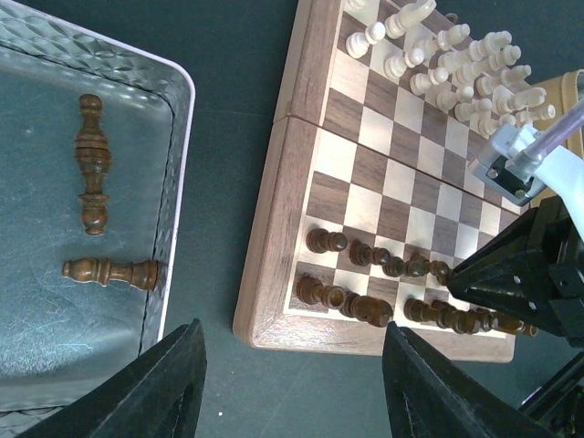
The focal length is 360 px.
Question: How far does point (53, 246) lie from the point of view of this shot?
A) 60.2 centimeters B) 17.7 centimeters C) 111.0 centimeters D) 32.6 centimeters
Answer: B

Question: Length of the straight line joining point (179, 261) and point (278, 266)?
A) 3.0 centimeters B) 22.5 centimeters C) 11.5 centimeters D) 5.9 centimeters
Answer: D

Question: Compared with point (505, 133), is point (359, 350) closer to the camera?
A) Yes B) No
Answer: B

